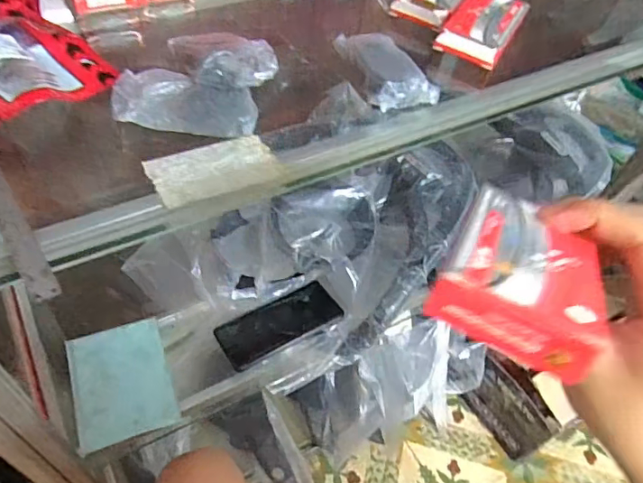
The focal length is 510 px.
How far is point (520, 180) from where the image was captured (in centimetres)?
83.3

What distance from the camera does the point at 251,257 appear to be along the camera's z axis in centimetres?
70.8

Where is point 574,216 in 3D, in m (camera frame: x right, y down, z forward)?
(0.112, -0.011, 0.235)

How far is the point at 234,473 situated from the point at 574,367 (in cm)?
49.8

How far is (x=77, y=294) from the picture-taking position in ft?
3.242

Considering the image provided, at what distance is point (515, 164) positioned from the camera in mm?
865

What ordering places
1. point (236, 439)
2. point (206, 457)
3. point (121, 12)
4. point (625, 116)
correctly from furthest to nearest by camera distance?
point (625, 116)
point (236, 439)
point (206, 457)
point (121, 12)

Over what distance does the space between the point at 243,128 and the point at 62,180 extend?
156 mm

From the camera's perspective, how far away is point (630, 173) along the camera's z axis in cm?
67.1

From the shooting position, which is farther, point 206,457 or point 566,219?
point 206,457

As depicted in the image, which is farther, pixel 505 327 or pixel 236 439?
pixel 236 439

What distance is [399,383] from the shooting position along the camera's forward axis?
0.941 meters

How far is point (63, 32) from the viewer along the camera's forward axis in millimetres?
402

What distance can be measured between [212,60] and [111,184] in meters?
0.138

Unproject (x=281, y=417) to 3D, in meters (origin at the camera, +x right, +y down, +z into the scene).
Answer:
(-0.076, 0.331, 0.942)

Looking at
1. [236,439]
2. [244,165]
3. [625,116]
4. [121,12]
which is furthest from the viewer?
[625,116]

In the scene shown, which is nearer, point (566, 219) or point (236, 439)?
point (566, 219)

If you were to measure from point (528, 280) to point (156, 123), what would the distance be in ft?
0.921

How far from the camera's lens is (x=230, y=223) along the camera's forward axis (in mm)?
736

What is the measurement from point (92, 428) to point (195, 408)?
0.397ft

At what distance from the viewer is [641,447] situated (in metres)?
0.237

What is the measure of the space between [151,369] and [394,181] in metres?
0.441

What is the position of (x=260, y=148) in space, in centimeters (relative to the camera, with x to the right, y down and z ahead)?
(-4.6, -6.9, 37.6)
